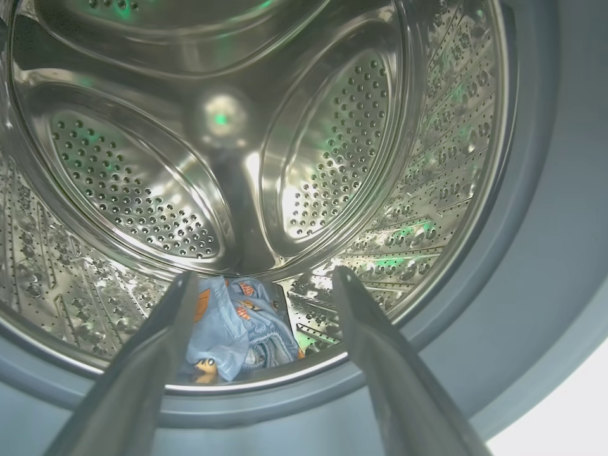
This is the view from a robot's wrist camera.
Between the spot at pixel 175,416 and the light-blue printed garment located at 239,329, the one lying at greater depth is the light-blue printed garment located at 239,329.
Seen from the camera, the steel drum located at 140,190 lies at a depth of 0.397 m.
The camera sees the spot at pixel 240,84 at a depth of 0.380 m.
